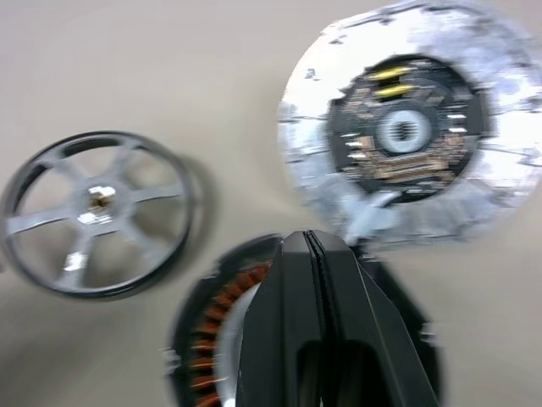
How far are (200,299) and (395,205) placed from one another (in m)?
0.084

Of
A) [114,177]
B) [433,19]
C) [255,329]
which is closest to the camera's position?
[255,329]

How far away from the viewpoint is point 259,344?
0.193 feet

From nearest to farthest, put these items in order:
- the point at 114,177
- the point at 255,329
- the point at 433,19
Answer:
1. the point at 255,329
2. the point at 433,19
3. the point at 114,177

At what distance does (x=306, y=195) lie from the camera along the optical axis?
0.139 meters

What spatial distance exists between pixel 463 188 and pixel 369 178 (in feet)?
0.111

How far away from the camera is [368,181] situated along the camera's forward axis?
13.3cm

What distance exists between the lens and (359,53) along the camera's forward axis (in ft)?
0.410

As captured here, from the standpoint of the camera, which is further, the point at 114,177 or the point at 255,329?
the point at 114,177

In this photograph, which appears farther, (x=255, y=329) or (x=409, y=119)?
(x=409, y=119)

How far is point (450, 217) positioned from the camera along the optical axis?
12.5 cm

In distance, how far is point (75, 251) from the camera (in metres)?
0.144

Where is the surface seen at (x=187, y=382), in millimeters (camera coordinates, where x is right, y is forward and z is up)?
(-27, 115, -62)

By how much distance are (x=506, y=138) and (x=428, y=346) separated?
7.7 cm

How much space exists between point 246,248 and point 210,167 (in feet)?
0.234

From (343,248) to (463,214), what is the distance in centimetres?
7.1

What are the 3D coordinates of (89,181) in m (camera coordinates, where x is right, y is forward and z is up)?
(-0.082, 0.155, 0.011)

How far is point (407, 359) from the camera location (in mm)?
56

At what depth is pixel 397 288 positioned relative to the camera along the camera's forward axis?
126mm

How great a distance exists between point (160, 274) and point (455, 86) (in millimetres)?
142

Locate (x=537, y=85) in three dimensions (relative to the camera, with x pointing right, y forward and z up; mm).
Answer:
(91, 111, 40)

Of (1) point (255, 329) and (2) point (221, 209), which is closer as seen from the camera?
(1) point (255, 329)

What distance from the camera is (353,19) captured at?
0.123 meters
